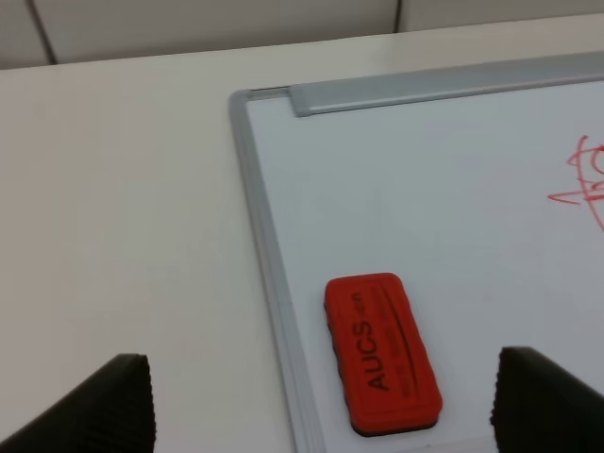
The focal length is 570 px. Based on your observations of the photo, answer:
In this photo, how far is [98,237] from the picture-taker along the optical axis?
471 mm

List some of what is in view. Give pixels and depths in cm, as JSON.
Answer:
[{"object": "eraser", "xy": [382, 354], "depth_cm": 37.9}]

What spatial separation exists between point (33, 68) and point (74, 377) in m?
0.381

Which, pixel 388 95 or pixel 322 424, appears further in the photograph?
pixel 388 95

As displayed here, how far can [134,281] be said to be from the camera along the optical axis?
443 millimetres

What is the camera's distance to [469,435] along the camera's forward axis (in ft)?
1.212

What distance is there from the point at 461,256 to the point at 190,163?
25.4cm

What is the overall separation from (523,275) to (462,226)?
2.42 inches

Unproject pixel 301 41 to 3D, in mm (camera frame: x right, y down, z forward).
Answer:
(-1, -216, 679)

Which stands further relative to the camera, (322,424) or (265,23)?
(265,23)

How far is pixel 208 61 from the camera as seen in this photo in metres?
0.634

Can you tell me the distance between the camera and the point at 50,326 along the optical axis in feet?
1.368

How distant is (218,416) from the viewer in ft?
1.231

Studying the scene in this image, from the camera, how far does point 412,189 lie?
20.00 inches

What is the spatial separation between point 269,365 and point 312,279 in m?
0.078

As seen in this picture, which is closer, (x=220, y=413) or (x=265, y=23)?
(x=220, y=413)

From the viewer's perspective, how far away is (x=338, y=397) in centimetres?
38.4

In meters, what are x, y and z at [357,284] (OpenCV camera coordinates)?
(0.040, 0.044, 0.416)
